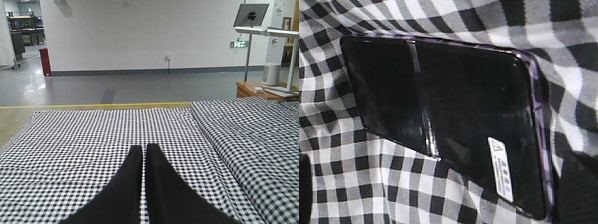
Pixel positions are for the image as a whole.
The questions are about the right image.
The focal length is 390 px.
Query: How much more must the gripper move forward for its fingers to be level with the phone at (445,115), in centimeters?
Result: 7.1 cm
